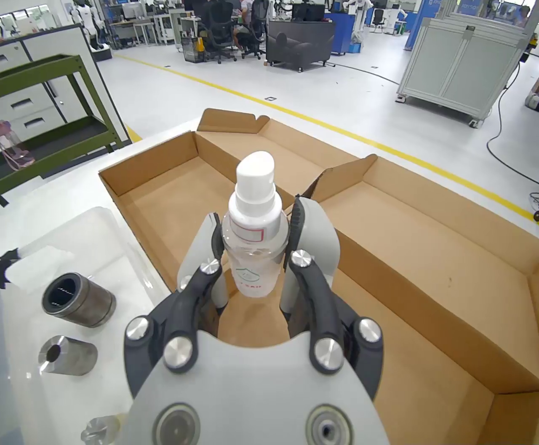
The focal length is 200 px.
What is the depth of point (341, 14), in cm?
328.3
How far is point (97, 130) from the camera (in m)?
0.972
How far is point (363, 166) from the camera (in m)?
0.386
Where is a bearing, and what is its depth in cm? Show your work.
Pixel: (78, 299)
Edges: (71, 322), (87, 278)
Apparent size = sqrt((87 - 71)^2 + (322 - 278)^2) = 47 px
True size: about 5.4 cm
Distance from the camera = focal length * true size / apparent size = 200 * 5.4 / 47 = 23.0 cm
